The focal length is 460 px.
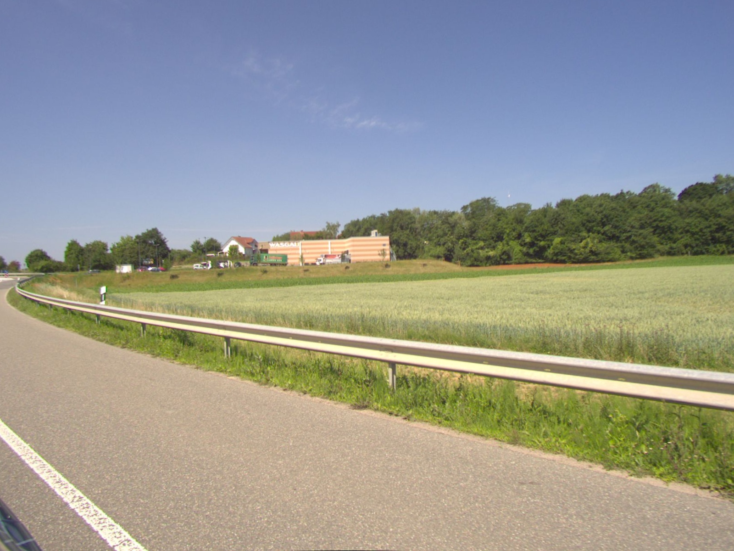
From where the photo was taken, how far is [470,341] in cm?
1337

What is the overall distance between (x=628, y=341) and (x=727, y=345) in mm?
1814

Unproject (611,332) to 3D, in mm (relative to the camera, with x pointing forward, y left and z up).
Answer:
(11517, -6035, -1360)

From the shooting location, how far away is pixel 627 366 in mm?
10517

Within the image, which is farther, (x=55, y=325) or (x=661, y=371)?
(x=55, y=325)

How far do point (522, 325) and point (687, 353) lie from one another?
390cm

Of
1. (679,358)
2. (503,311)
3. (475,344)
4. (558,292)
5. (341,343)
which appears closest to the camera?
(679,358)

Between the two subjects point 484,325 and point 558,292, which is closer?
point 484,325

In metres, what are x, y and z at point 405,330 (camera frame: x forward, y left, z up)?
(15.64, -1.31, -1.82)

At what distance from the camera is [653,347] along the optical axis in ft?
35.5

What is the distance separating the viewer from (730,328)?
1084 centimetres

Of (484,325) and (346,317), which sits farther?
(346,317)

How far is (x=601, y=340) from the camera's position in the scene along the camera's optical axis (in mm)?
11207

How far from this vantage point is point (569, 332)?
1209 centimetres

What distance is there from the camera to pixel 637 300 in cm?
2125

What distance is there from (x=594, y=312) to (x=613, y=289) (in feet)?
41.9

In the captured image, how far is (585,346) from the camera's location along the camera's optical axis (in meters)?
11.6

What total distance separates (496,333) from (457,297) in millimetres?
11812

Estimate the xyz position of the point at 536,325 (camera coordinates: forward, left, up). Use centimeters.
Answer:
(1298, -473, -135)

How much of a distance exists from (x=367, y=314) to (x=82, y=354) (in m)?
9.78

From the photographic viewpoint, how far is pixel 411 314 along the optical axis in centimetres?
1653

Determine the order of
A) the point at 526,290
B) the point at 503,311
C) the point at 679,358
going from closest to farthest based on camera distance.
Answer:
the point at 679,358
the point at 503,311
the point at 526,290

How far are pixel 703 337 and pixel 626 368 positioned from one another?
193 cm
